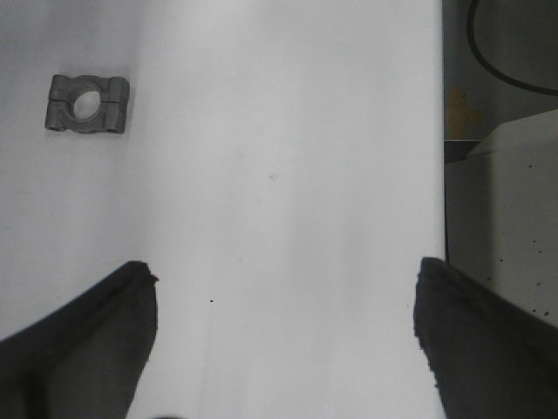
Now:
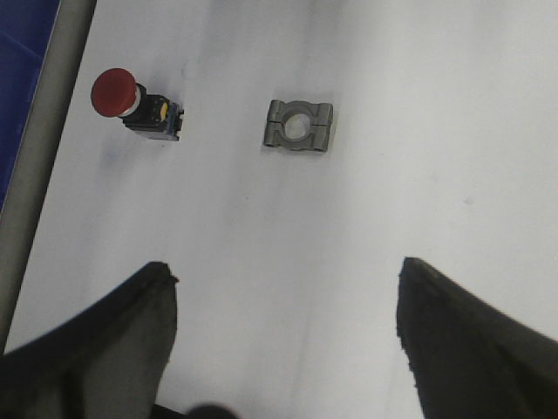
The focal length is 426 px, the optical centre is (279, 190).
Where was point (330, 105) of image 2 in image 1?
[123, 79]
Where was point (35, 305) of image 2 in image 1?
out of view
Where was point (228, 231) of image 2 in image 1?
[6, 236]
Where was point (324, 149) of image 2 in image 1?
[120, 130]
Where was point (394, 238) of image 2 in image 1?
[201, 223]
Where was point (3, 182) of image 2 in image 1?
out of view
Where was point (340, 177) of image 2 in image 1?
[140, 161]
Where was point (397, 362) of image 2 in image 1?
[208, 359]
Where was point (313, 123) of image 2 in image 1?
[103, 100]
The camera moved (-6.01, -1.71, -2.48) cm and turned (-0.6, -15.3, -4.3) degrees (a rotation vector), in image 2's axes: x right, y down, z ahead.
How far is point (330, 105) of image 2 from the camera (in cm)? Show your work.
Match in image 1: (123, 79)
Lens distortion: small
Without the rotation = (123, 79) rotated by (0.6, 15.3, 4.3) degrees = (251, 74)
Shift in x = 251 - 330 = -79 px
Pixels from centre = 251 - 279 = -28 px
Depth = (focal length * move right - pixels from centre * move ahead) / shift = (426 * (-6.01) - (-28) * (-2.48)) / (-79) = (-2560.26 - 69.44) / (-79) = -2629.7 / (-79) = 33.3 cm
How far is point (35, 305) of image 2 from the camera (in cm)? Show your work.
Match in image 1: out of view, so can't triangulate
Estimated depth: about 39.7 cm
